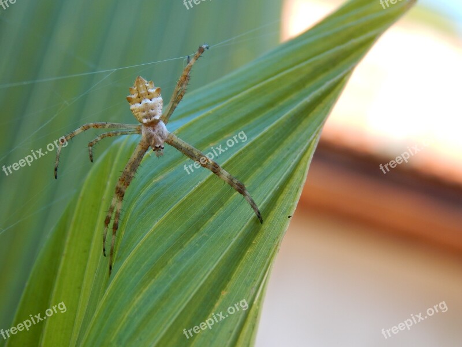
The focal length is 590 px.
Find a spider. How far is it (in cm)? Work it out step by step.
Position in the image: (151, 138)
Opposite edges: (103, 253), (205, 44)
Size in pixels = √((205 - 103)² + (253 - 44)²) = 233 px
Actual size ≈ 3.9 cm
Distance from the camera = focal length · actual size / size in pixels = 590 · 3.9 / 233 = 9.9 cm
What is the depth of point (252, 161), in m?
0.083
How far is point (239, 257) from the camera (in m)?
0.076
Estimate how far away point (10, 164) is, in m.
0.112
